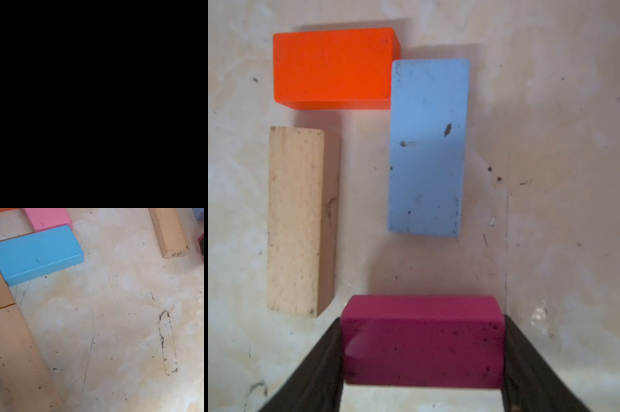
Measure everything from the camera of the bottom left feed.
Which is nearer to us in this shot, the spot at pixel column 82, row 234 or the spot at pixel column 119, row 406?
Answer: The spot at pixel column 119, row 406 is the nearer one.
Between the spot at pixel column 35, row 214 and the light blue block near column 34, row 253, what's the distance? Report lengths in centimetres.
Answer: Close to 3.3 cm.
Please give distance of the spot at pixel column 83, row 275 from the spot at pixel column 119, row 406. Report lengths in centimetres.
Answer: About 10.9 cm, straight-line.
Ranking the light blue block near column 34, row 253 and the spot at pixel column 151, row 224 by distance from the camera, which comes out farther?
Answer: The spot at pixel column 151, row 224 lies farther out.
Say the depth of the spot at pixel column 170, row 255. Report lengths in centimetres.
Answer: 24.5 cm or so.
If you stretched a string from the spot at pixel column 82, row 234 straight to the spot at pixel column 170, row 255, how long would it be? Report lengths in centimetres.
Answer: Straight line: 8.1 cm.
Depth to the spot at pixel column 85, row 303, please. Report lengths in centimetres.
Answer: Somewhere near 23.4 cm.
